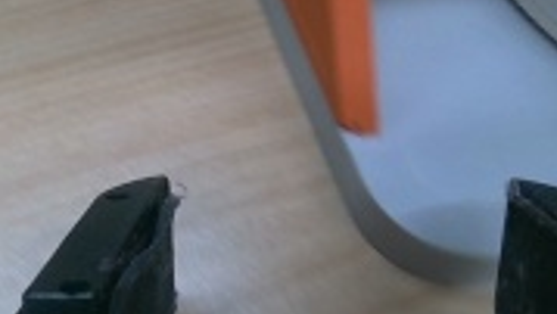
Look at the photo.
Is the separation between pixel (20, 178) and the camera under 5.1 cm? No.
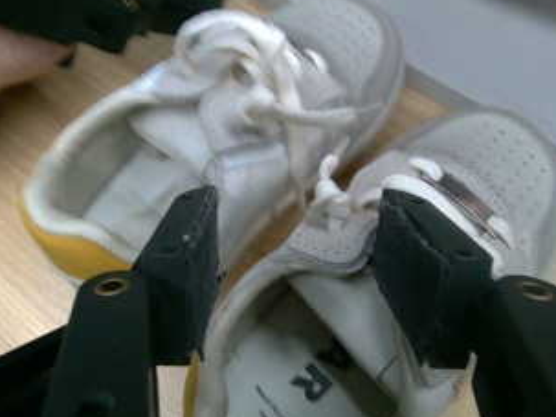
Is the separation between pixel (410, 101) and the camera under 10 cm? No.
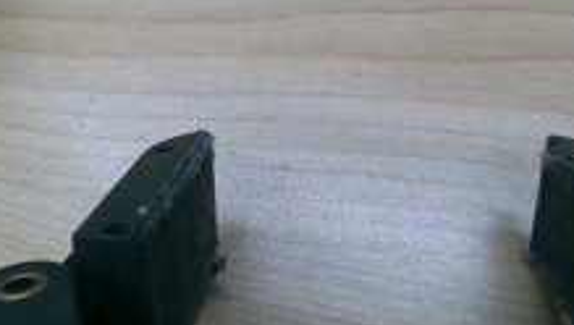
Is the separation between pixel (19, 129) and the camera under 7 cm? No.
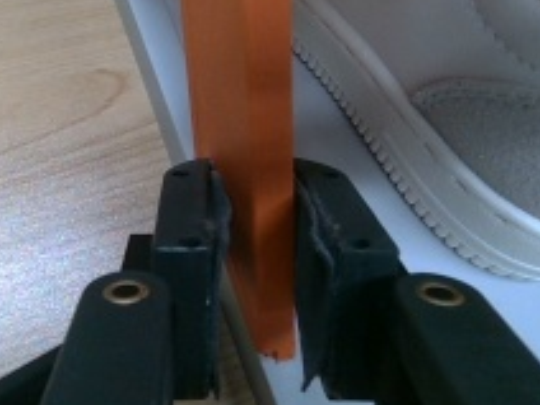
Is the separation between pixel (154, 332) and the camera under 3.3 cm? No.
